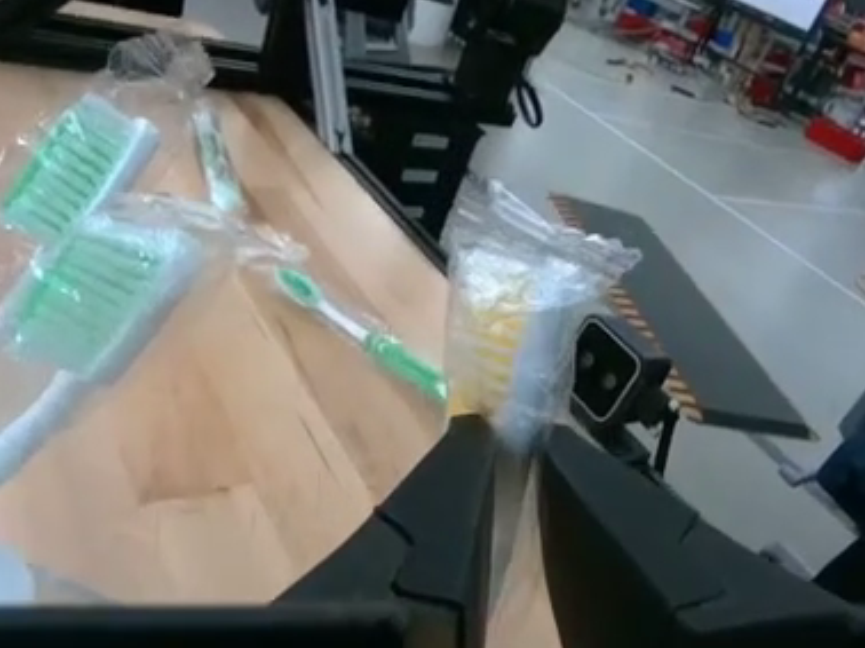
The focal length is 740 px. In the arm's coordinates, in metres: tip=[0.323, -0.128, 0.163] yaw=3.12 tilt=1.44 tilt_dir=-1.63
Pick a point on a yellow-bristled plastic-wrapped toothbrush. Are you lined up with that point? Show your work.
Yellow-bristled plastic-wrapped toothbrush: at (513, 340)
Spot straight below the gripper: (514, 453)
Offset right in the picture ~ -0.005 m
Offset up in the picture ~ 0.006 m
Picture right, in the arm's axes = (cos(yaw), sin(yaw)) = (cos(3.12), sin(3.12)) = (-1.000, 0.022)
Picture up, in the arm's axes = (-sin(yaw), cos(yaw)) = (-0.022, -1.000)
Move = offset right * picture right + offset up * picture up = -0.005 * (-1.000, 0.022) + 0.006 * (-0.022, -1.000) = (0.005, -0.006) m
New position = tip + move = (0.323, -0.128) + (0.005, -0.006) = (0.328, -0.134) m
Distance to move = sqrt(0.005**2 + (-0.006)**2) = 0.008 m
Lined up (within 0.02 m)? 0.008 < 0.02, so yes
